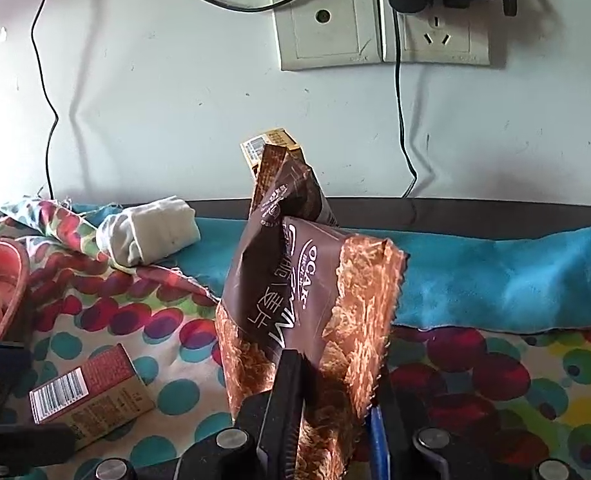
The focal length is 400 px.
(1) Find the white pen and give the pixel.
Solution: I don't see a white pen.
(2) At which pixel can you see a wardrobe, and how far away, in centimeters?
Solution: This image doesn't seem to have a wardrobe in it.
